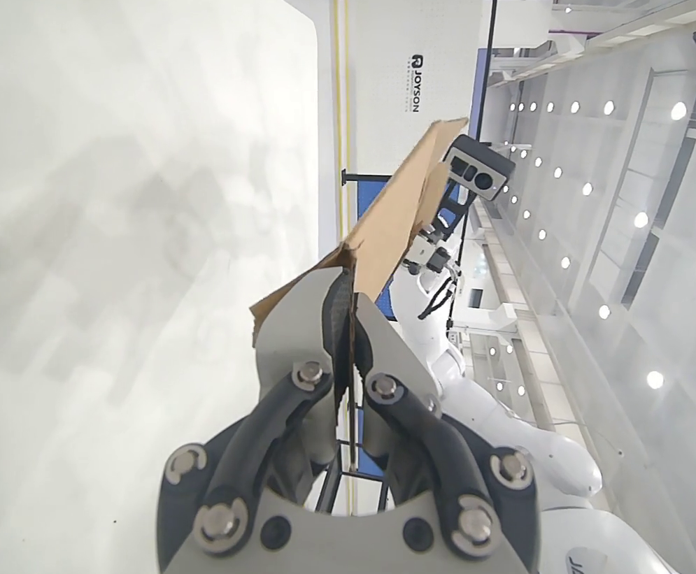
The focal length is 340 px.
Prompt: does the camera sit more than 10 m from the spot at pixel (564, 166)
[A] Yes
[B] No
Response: [B] No

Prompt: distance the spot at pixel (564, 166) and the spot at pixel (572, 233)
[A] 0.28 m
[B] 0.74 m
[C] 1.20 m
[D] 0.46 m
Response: [C] 1.20 m

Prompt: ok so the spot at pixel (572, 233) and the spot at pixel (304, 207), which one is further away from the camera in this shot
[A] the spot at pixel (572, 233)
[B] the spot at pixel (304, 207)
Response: [A] the spot at pixel (572, 233)

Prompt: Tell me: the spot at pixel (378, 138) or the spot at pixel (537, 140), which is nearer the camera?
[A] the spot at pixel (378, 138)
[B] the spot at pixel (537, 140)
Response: [A] the spot at pixel (378, 138)

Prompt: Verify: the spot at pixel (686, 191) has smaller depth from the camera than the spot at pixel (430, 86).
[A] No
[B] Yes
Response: [A] No

